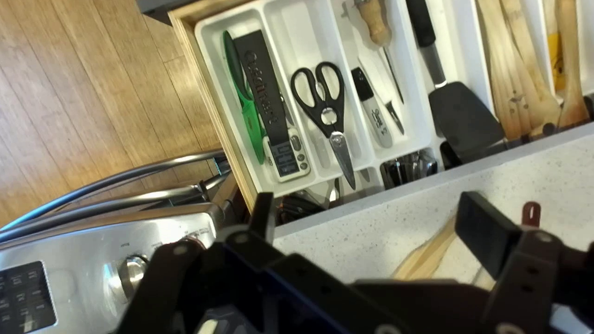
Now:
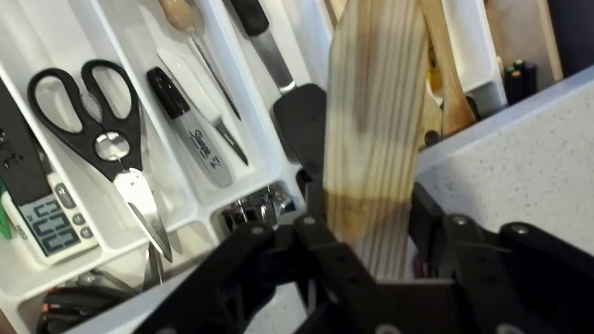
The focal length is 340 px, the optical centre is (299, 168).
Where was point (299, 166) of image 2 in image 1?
[443, 139]
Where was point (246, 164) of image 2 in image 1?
[402, 134]
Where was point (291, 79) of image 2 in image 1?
[444, 78]
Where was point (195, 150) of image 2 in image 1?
[373, 122]
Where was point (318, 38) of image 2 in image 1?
[470, 50]
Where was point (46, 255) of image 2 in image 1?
[280, 176]
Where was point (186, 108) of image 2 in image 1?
[371, 95]
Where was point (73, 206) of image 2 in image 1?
[299, 149]
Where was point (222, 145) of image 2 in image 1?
[389, 120]
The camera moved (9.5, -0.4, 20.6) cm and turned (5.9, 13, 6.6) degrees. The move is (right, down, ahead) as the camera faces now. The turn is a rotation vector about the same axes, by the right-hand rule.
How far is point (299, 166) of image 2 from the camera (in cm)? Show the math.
In image 1: (443, 139)
Lens distortion: small
Without the rotation = (443, 139) rotated by (-5.9, -13, -6.6) degrees = (356, 164)
Parallax in x = 356 − 299 = 57 px
Pixels from centre = 356 − 299 = 57 px
Depth = (focal length × move right − pixels from centre × move ahead) ÷ parallax = (340 × 9.5 − 57 × 20.6) ÷ 57 = (3230 − 1174.2) ÷ 57 = 2055.8 ÷ 57 = 36.1 cm
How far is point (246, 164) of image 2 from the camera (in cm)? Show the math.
In image 1: (402, 134)
Lens distortion: small
Without the rotation = (402, 134) rotated by (-5.9, -13, -6.6) degrees = (319, 163)
Parallax in x = 319 − 246 = 73 px
Pixels from centre = 319 − 299 = 20 px
Depth = (focal length × move right − pixels from centre × move ahead) ÷ parallax = (340 × 9.5 − 20 × 20.6) ÷ 73 = (3230 − 412) ÷ 73 = 2818 ÷ 73 = 38.6 cm
